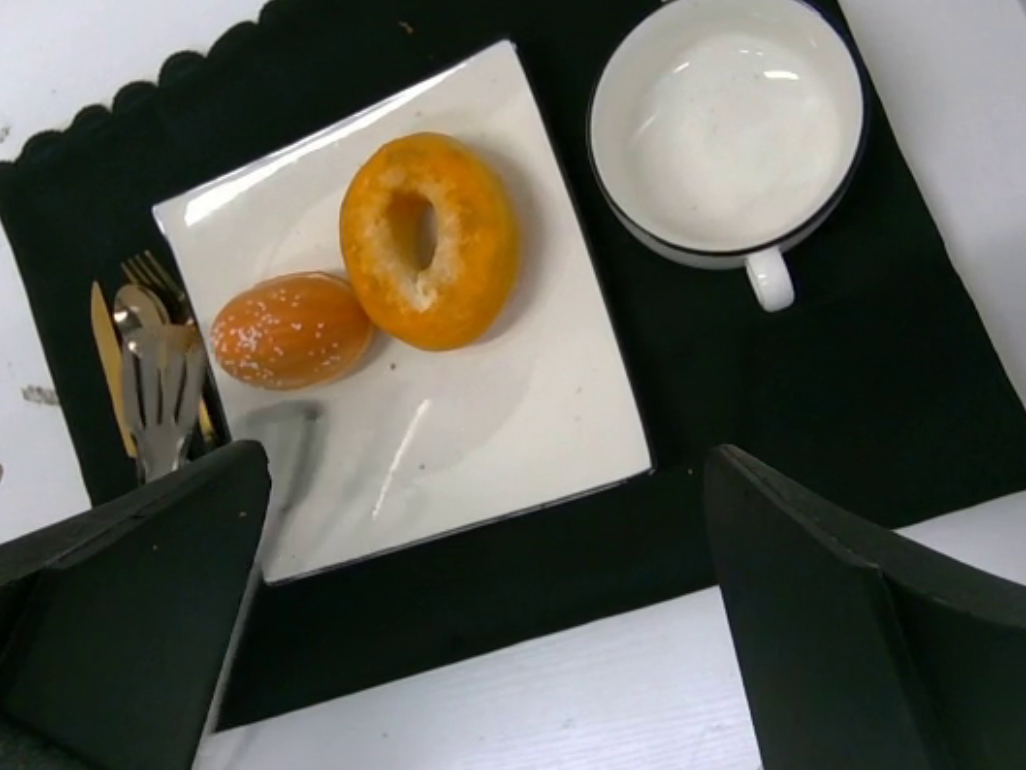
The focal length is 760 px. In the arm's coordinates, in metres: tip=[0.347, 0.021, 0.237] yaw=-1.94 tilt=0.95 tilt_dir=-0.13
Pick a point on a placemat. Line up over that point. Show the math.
Placemat: at (871, 388)
Where the gripper would land: (643, 422)
Error right in the image ≈ 0.094 m
Error up in the image ≈ 0.015 m
Image right, in the arm's axes = (cos(yaw), sin(yaw)) = (cos(-1.94), sin(-1.94)) = (-0.361, -0.933)
Image up, in the arm's axes = (-sin(yaw), cos(yaw)) = (0.933, -0.361)
Move = error right * image right + error up * image up = 0.094 * (-0.361, -0.933) + 0.015 * (0.933, -0.361) = (-0.020, -0.093) m
Target = tip + move = (0.347, 0.021) + (-0.020, -0.093) = (0.327, -0.072) m
Length of the move = sqrt((-0.020)^2 + (-0.093)^2) = 0.095 m
Lined up before the move (within 0.02 m)? 0.095 >= 0.02, so no
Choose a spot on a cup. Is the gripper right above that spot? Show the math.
Cup: at (730, 117)
Where the gripper would land: (643, 422)
Error right in the image ≈ 0.038 m
Error up in the image ≈ 0.132 m
Image right, in the arm's axes = (cos(yaw), sin(yaw)) = (cos(-1.94), sin(-1.94)) = (-0.361, -0.933)
Image up, in the arm's axes = (-sin(yaw), cos(yaw)) = (0.933, -0.361)
Move = error right * image right + error up * image up = 0.038 * (-0.361, -0.933) + 0.132 * (0.933, -0.361) = (0.109, -0.083) m
Target = tip + move = (0.347, 0.021) + (0.109, -0.083) = (0.456, -0.062) m
Length of the move = sqrt(0.109^2 + (-0.083)^2) = 0.137 m
Lined up (within 0.02 m)? 0.137 >= 0.02, so no
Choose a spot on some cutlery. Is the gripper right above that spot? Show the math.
Cutlery: at (99, 319)
Where the gripper would land: (643, 422)
Error right in the image ≈ -0.315 m
Error up in the image ≈ 0.056 m
Image right, in the arm's axes = (cos(yaw), sin(yaw)) = (cos(-1.94), sin(-1.94)) = (-0.361, -0.933)
Image up, in the arm's axes = (-sin(yaw), cos(yaw)) = (0.933, -0.361)
Move = error right * image right + error up * image up = -0.315 * (-0.361, -0.933) + 0.056 * (0.933, -0.361) = (0.166, 0.274) m
Target = tip + move = (0.347, 0.021) + (0.166, 0.274) = (0.513, 0.295) m
Length of the move = sqrt(0.166^2 + 0.274^2) = 0.320 m
Lined up (within 0.02 m)? 0.320 >= 0.02, so no
